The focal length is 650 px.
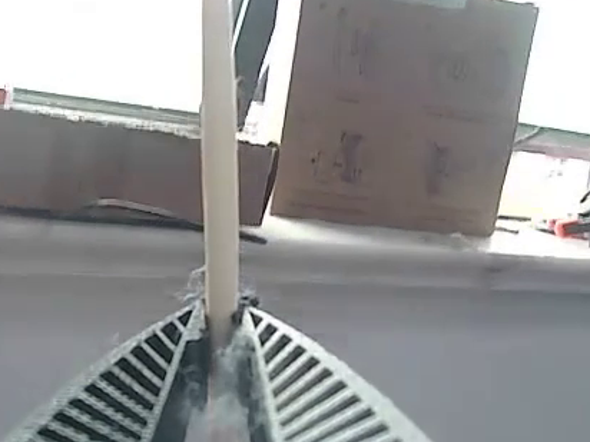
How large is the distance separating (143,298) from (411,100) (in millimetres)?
235

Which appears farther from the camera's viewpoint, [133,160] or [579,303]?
[579,303]

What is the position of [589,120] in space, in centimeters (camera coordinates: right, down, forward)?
(45.0, -15.4, 104.7)

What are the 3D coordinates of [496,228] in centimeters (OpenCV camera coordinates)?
(16.5, 0.6, 55.5)

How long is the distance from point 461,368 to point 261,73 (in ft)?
1.222

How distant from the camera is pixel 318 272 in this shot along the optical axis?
393 millimetres

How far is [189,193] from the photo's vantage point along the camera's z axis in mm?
345

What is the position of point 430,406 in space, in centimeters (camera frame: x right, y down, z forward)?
(9.9, 13.8, 49.2)

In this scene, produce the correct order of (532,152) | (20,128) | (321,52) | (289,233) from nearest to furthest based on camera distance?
(20,128) < (289,233) < (321,52) < (532,152)

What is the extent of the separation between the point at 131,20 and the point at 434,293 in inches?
16.62

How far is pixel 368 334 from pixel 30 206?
245 mm

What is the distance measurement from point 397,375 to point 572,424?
191mm

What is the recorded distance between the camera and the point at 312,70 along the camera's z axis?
0.445 meters

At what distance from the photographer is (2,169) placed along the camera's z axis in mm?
306

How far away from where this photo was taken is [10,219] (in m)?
0.311

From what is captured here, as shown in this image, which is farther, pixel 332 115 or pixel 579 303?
pixel 579 303

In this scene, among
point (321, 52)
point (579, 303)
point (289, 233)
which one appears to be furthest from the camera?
point (579, 303)

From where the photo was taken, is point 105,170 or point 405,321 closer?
point 105,170

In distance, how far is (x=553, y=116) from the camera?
1012 mm

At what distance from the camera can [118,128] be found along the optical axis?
32.2 centimetres

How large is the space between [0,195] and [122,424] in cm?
24.7

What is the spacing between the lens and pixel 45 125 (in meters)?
0.309

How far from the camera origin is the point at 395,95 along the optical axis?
18.31 inches
